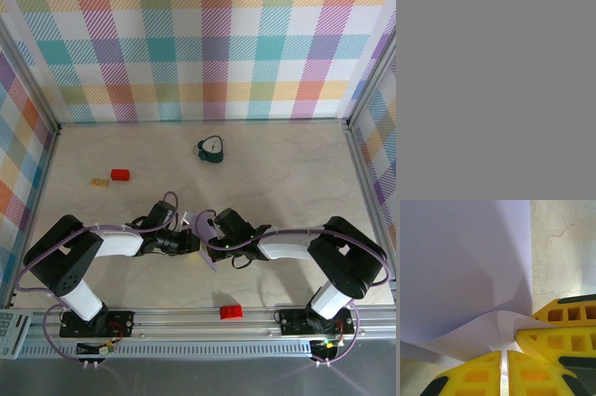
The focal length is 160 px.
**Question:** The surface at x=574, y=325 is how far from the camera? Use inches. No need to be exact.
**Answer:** 4

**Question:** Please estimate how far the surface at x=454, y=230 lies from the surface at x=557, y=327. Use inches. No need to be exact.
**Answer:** 3

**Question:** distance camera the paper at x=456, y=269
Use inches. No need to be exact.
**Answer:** 3

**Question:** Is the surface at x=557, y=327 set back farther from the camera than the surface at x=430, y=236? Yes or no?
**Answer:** yes

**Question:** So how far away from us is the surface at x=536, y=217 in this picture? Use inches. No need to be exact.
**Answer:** 5

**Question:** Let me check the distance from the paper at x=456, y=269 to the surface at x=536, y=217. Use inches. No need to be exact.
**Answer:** 3

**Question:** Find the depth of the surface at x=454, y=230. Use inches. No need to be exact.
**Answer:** 3

